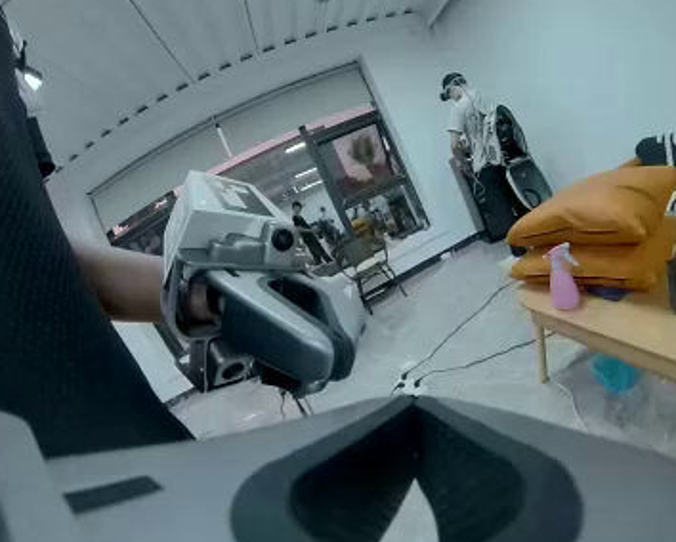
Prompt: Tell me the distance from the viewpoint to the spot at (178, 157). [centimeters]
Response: 308.3 cm

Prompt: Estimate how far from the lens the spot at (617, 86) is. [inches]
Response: 48.0 in

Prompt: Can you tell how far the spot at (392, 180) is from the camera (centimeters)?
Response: 335.1 cm

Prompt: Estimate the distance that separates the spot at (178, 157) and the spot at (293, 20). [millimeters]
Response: 1868 mm

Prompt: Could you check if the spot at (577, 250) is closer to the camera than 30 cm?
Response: no

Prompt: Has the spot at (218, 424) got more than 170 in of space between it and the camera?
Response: no

